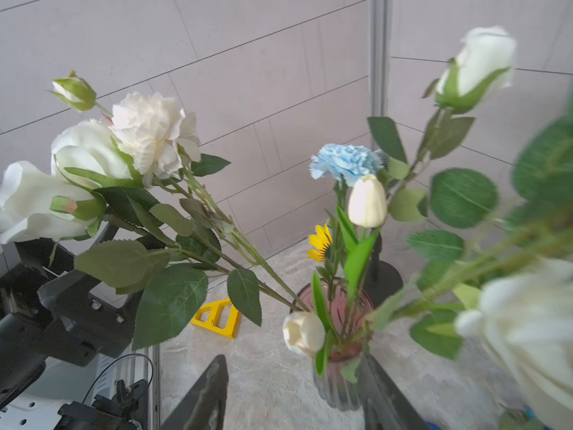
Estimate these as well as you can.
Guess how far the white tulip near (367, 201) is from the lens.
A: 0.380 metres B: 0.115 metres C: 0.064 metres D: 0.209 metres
D: 0.209 metres
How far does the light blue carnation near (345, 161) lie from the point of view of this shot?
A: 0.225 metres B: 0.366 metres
A: 0.225 metres
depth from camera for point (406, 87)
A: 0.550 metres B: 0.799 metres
A: 0.550 metres
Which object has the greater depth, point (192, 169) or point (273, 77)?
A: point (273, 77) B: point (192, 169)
A: point (273, 77)
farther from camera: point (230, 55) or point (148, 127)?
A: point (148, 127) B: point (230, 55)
B: point (230, 55)
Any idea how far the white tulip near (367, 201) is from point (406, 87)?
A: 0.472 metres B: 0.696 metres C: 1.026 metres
A: 0.472 metres
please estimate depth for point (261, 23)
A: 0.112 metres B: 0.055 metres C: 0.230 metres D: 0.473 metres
D: 0.473 metres
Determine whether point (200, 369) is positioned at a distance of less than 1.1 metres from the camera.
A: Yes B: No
A: Yes
